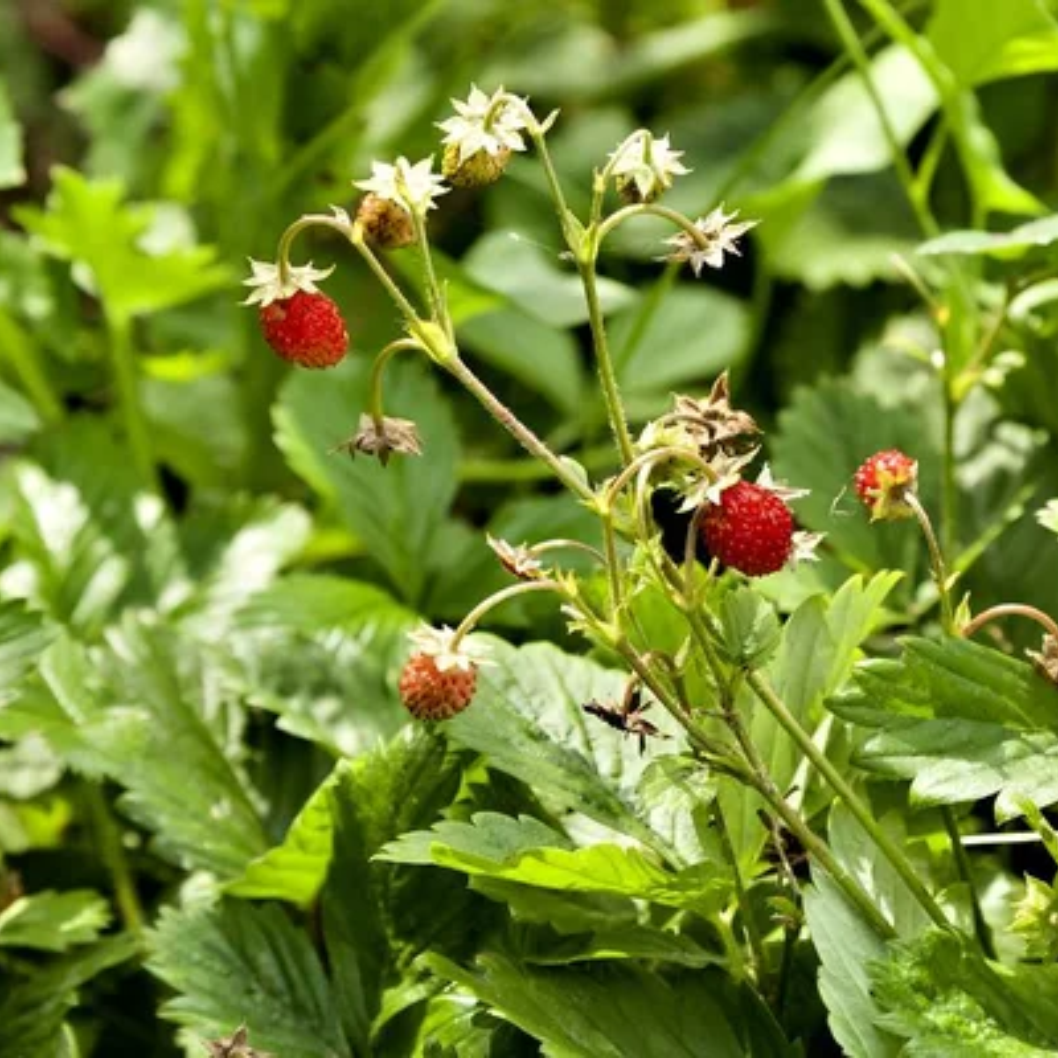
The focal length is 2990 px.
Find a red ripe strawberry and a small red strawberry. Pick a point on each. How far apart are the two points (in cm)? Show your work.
Red ripe strawberry: at (749, 530), depth ≈ 39.0 cm
Small red strawberry: at (437, 675), depth ≈ 39.5 cm
Offset in the image plane ≈ 4.6 cm
Depth offset = 39.5 − 39.0 = 0.5 cm
Distance = √(offset in the image plane² + depth offset²) = √(4.6² + 0.5²) = 4.6 cm
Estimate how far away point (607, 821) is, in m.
0.433
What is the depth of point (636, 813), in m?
0.443
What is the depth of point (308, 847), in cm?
46.3
